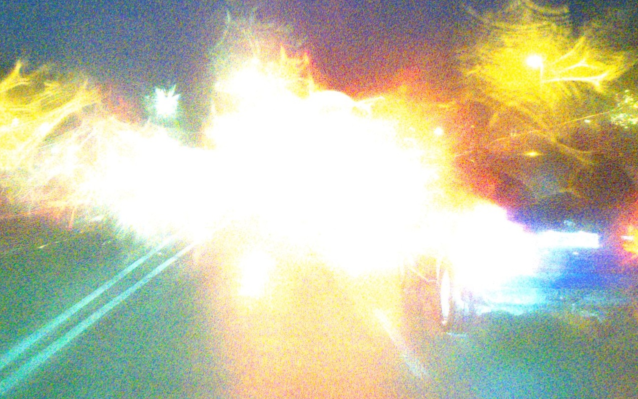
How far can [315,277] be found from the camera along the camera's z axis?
11.7 m

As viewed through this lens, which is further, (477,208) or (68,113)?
(68,113)

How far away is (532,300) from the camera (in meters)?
6.84

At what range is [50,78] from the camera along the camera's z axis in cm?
4564

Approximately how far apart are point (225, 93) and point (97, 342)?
4043 cm

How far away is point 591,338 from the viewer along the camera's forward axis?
677cm

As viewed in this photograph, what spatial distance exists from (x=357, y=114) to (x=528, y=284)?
2640 inches

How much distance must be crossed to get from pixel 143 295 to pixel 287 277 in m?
2.57

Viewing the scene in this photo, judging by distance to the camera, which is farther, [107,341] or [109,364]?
[107,341]

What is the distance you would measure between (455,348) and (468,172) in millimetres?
1539

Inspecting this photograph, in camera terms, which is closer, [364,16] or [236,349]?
[236,349]

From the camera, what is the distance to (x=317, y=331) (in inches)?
310

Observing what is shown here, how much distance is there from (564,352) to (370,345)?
1.66m

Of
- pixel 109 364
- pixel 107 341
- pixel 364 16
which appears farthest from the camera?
pixel 364 16

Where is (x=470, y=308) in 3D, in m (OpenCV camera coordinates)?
(1.30, 0.89, 7.05)

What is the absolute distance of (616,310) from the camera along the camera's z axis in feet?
22.2

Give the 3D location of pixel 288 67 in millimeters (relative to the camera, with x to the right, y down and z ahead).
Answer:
(-2709, -11390, 72737)

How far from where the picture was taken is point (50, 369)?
6.29 m

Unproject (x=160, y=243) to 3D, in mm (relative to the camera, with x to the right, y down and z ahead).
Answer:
(-3197, 850, 16230)

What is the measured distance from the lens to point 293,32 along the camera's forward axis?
237 feet

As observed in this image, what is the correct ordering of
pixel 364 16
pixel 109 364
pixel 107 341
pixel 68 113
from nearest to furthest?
pixel 109 364
pixel 107 341
pixel 68 113
pixel 364 16

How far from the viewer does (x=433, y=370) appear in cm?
663

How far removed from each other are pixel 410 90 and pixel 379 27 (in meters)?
6.08
